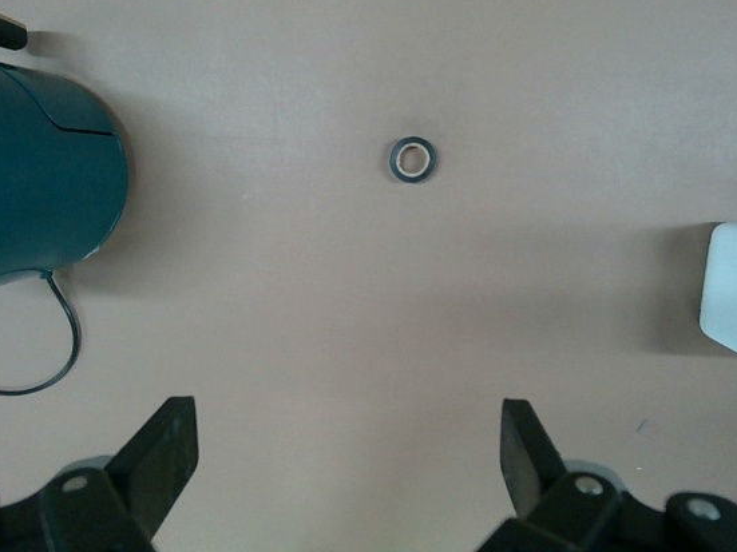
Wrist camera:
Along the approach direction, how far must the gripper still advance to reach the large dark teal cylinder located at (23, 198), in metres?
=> Approx. 0.276 metres.
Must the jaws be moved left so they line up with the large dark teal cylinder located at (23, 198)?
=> yes
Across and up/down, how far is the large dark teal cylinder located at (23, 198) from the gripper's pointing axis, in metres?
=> 0.292 metres to the left / 0.071 metres up.
